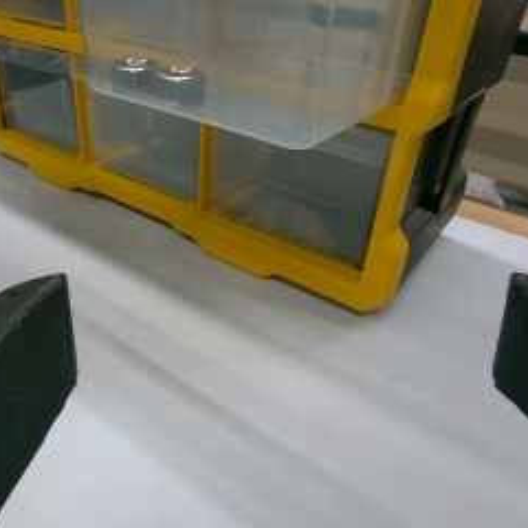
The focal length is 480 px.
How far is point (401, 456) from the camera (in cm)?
19.6
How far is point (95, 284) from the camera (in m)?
0.284
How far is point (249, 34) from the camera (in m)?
0.162
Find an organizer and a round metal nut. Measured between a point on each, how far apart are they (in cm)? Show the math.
Organizer: pixel (262, 117), depth ~ 16.7 cm
Round metal nut: pixel (181, 80), depth ~ 18.3 cm
Difference across the image ~ 3.6 cm
Depth difference = 18.3 - 16.7 = 1.6 cm
Total distance = sqrt(difference across the image**2 + depth difference**2) = sqrt(3.6**2 + 1.6**2) = 3.9 cm
